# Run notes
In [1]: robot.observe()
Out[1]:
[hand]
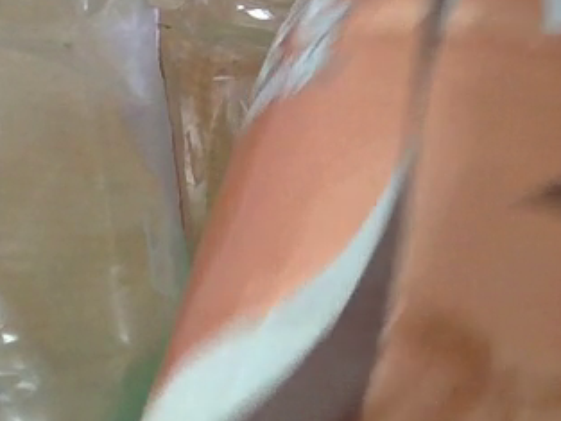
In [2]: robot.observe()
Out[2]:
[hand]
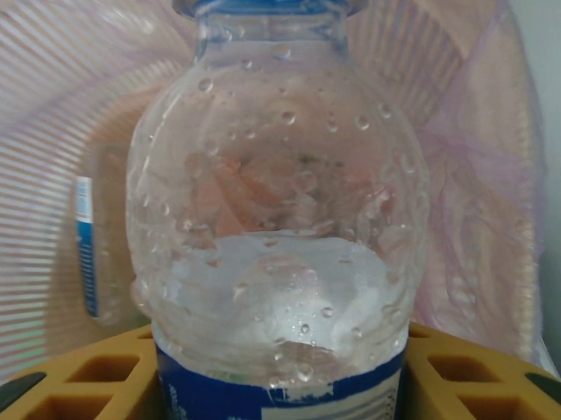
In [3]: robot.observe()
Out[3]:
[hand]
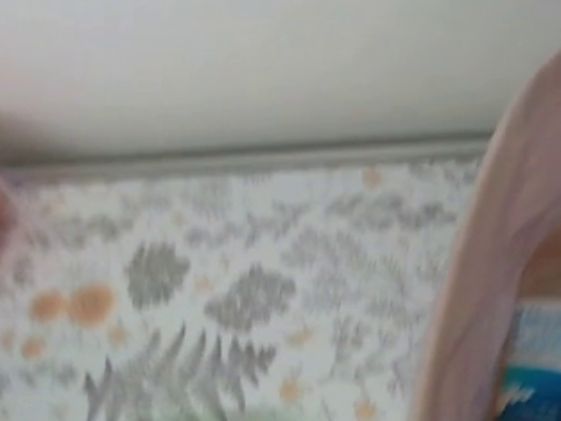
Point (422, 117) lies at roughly 631 millimeters from the camera.
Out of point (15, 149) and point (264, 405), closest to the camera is point (264, 405).
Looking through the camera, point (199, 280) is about 584 millimeters away.
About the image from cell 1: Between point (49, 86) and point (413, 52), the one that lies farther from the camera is point (49, 86).
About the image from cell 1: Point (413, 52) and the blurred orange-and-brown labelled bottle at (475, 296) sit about 23 millimeters from each other.
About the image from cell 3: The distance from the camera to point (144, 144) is 706 millimeters.
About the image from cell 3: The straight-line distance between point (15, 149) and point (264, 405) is 395 millimeters.
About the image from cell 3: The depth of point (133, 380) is 549 millimeters.
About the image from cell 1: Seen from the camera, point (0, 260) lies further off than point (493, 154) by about 83 millimeters.
